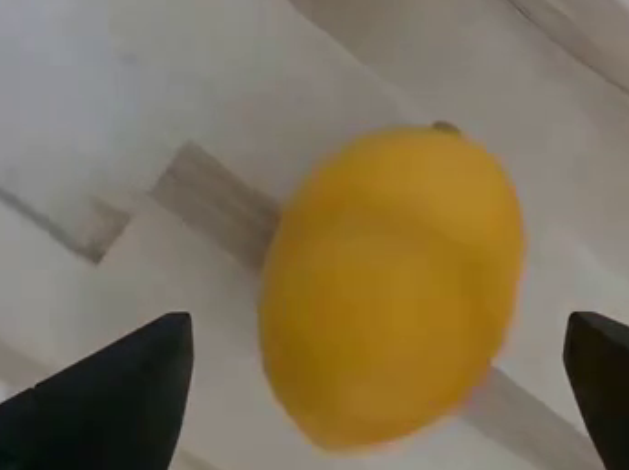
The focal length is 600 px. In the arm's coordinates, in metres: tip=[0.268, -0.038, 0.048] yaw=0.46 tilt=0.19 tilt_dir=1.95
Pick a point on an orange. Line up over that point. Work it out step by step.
Orange: pixel (387, 283)
Where the gripper would land: (390, 332)
Gap right in the picture ≈ -0.001 m
Gap up in the picture ≈ 0.009 m
Picture right, in the arm's axes = (cos(yaw), sin(yaw)) = (cos(0.46), sin(0.46)) = (0.896, 0.444)
Picture up, in the arm's axes = (-sin(yaw), cos(yaw)) = (-0.444, 0.896)
Move = gap right × picture right + gap up × picture up = -0.001 × (0.896, 0.444) + 0.009 × (-0.444, 0.896) = (-0.005, 0.008) m
Target = tip + move = (0.268, -0.038) + (-0.005, 0.008) = (0.263, -0.030) m
Length of the move = √((-0.005)² + 0.008²) = 0.009 m
Already lined up (within 0.02 m)? 0.009 < 0.02, so yes
